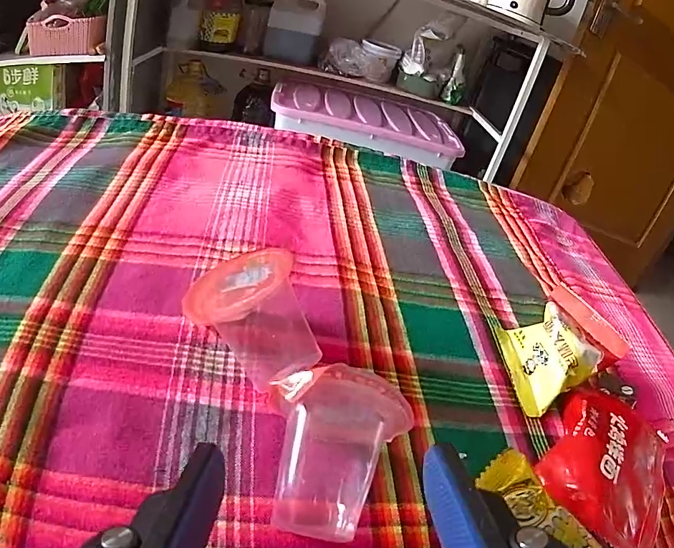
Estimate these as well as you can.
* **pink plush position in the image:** not in this picture
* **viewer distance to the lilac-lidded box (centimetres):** 113.0
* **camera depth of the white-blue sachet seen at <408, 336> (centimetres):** not in frame
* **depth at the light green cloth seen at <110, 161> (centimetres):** not found
